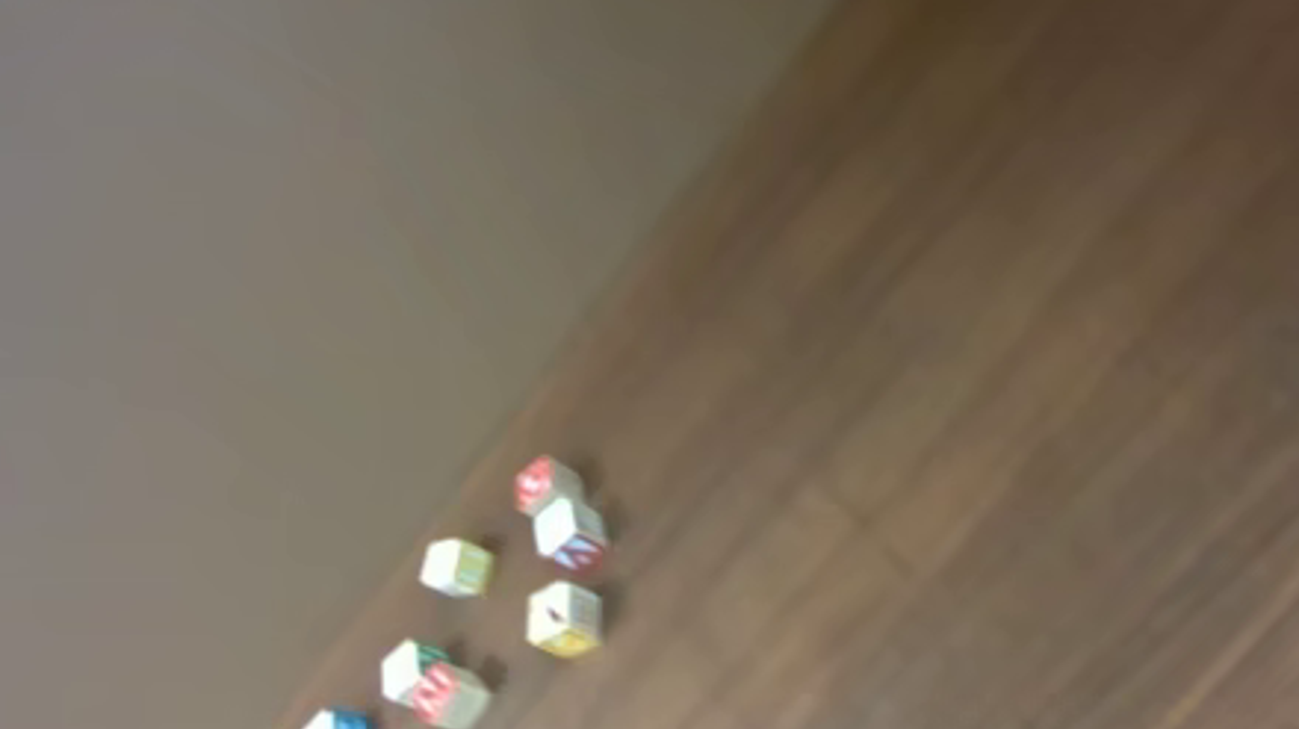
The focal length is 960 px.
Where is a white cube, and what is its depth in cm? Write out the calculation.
Position in the image: (562, 606)
Edges: (565, 582), (565, 656)
Span in pixels = 656 - 582 = 74 px
Real span ≈ 4.3 cm
Depth = focal length × real span / span in pixels = 960 × 4.3 / 74 = 55.8 cm
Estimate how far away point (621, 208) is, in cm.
69.8
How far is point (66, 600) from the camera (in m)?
0.637
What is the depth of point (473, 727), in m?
0.597
